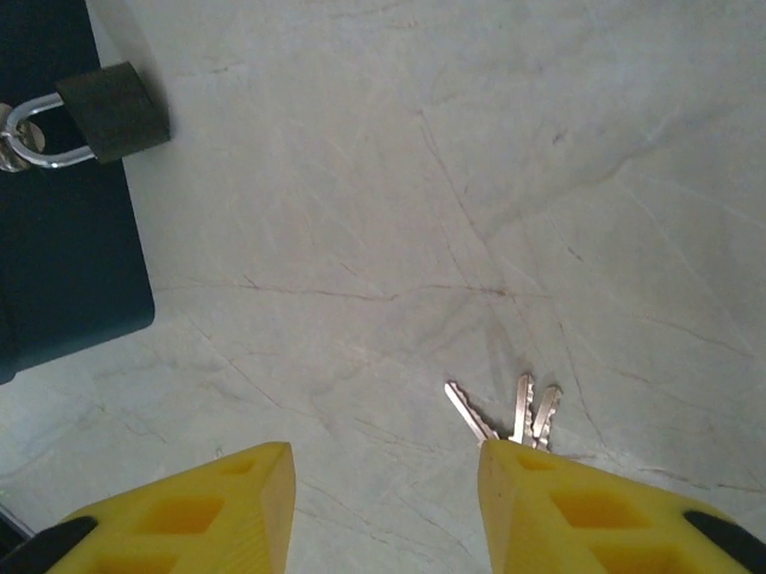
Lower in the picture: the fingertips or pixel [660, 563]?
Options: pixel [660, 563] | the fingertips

pixel [660, 563]

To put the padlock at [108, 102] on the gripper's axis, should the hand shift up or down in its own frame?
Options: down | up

up

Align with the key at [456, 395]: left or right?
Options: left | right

right

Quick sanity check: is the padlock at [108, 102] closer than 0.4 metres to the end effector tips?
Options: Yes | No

Yes

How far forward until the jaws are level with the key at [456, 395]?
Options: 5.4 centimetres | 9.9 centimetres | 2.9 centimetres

5.4 centimetres

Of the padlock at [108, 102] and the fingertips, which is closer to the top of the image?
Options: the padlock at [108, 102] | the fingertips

the padlock at [108, 102]

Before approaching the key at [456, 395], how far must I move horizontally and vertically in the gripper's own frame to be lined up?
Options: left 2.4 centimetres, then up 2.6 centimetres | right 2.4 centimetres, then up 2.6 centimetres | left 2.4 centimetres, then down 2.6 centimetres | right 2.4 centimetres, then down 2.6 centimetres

right 2.4 centimetres, then down 2.6 centimetres

